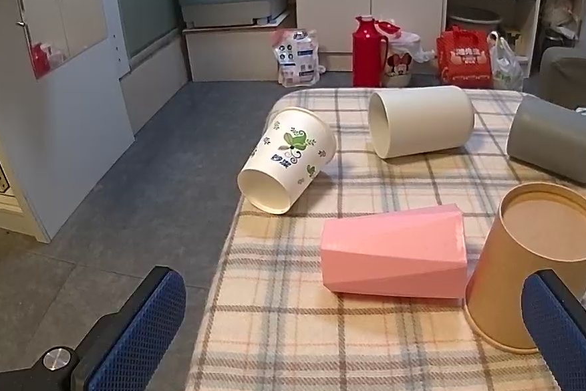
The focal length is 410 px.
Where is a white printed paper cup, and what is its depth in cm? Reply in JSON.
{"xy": [288, 159], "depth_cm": 35.2}
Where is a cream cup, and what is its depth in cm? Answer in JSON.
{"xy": [421, 122], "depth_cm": 41.5}
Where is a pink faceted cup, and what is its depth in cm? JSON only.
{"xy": [395, 252], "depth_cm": 26.2}
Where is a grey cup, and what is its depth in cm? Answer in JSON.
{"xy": [558, 137], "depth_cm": 38.8}
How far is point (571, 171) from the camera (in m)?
0.391
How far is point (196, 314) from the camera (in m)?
0.842
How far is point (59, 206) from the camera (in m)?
1.063
